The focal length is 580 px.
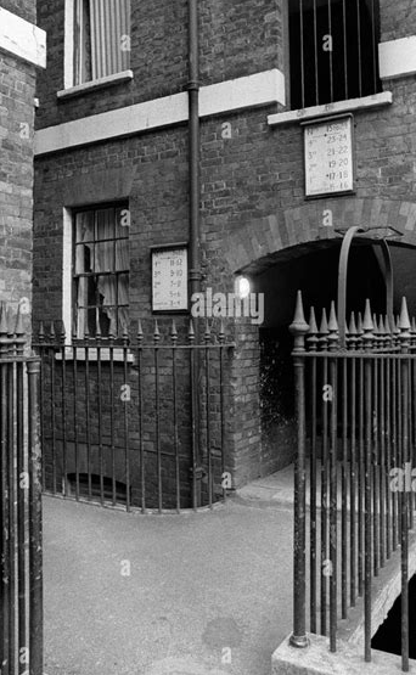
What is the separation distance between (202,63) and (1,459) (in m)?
5.11

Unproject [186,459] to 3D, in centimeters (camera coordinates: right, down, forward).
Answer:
(-23, 130, 626)

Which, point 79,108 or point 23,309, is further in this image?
point 79,108

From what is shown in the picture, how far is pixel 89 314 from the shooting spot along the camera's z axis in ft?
24.7

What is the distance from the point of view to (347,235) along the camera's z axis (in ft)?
11.3

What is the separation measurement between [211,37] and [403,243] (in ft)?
10.2

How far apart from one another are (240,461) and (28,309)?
2.73 meters

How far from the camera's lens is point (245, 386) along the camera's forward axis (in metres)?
6.13

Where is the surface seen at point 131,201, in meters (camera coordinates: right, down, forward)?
(-0.88, -1.58, 6.79)

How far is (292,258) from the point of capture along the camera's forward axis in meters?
6.04

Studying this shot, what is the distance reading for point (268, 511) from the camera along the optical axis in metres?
5.28

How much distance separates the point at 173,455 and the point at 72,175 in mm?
3692

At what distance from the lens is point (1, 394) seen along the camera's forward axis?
8.78 feet

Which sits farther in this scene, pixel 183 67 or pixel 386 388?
pixel 183 67

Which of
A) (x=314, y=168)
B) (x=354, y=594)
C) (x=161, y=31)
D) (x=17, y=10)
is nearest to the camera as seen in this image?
(x=354, y=594)

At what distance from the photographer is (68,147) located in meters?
7.32

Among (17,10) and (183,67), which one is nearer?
(17,10)

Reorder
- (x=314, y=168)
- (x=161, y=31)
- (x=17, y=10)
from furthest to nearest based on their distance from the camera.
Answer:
(x=161, y=31) → (x=314, y=168) → (x=17, y=10)

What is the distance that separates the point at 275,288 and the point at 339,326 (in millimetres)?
3769

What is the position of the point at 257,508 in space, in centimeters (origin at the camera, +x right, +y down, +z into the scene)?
(46, 159, 538)

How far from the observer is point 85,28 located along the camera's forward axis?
762 cm

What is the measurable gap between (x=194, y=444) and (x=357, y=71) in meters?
6.09

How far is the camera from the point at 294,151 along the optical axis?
566 centimetres
